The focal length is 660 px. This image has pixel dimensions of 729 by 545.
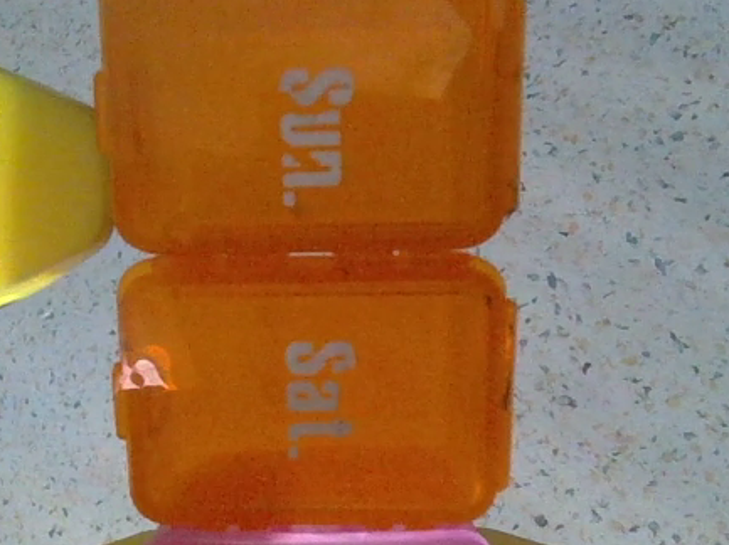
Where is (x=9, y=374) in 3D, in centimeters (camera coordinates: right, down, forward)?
(-16.6, 4.7, 29.3)

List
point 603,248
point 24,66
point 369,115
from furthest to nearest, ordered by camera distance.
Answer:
point 24,66 → point 603,248 → point 369,115

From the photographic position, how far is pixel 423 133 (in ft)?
0.210

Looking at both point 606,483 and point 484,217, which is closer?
point 484,217

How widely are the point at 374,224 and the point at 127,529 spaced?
0.231 m

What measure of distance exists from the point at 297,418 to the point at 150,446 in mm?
16

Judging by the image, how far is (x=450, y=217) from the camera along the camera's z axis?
6.5 cm

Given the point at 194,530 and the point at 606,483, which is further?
the point at 606,483

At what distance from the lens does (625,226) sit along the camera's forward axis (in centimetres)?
21.3

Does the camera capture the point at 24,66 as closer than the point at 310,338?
No

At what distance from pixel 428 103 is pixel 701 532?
0.557 ft

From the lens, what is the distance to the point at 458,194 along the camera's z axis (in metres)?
0.065

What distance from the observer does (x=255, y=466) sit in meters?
0.065

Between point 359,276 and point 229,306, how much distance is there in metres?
0.013

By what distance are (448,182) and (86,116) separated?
0.040 meters

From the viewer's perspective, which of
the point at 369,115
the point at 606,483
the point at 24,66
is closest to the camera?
the point at 369,115

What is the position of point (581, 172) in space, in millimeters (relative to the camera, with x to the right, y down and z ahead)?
(70, -32, 223)

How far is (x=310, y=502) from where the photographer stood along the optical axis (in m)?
0.066

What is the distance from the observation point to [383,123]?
2.50 inches

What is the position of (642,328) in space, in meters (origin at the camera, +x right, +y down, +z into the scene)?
(0.083, 0.017, 0.202)

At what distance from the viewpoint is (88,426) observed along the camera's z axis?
0.878ft

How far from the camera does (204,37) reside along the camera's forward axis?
63mm

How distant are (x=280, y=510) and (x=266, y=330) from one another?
0.019 metres
